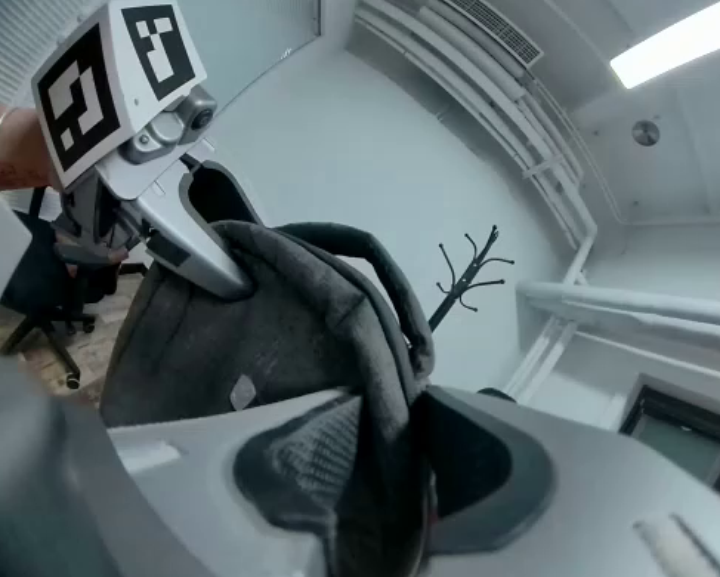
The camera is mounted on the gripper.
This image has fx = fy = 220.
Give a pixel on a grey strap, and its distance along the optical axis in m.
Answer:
column 391, row 414, 0.10 metres
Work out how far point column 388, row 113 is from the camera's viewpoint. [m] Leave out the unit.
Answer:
1.55
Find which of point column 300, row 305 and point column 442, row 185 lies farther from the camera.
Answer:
point column 442, row 185
